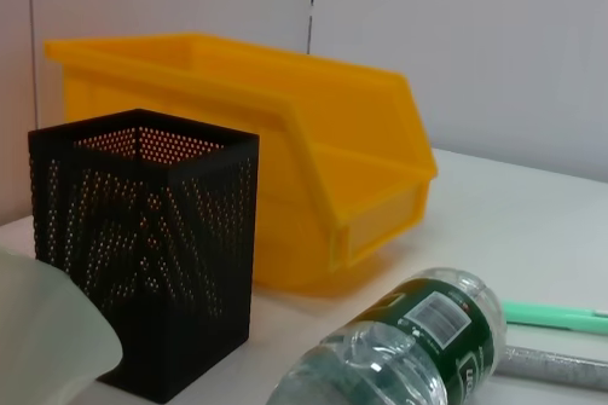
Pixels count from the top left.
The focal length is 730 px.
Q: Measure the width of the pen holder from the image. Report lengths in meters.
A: approximately 0.096 meters
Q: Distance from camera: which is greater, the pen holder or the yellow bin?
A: the yellow bin
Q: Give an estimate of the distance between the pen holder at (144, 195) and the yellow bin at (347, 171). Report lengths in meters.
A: approximately 0.244 meters
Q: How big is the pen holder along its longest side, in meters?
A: approximately 0.141 meters
